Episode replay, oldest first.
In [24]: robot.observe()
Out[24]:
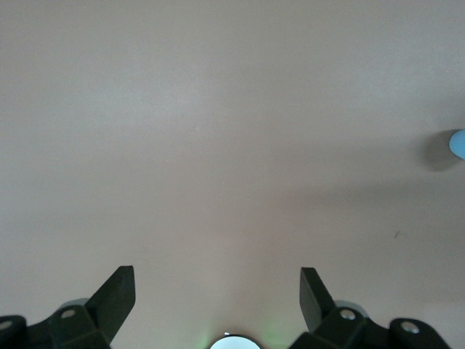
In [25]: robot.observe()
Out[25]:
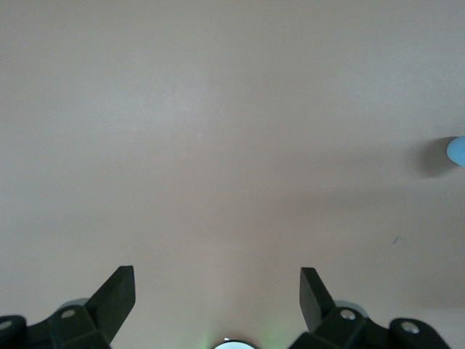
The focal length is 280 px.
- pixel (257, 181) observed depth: 61.4cm.
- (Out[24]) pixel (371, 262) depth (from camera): 63.1cm.
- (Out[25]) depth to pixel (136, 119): 60.4cm.
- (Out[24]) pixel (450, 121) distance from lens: 56.4cm.
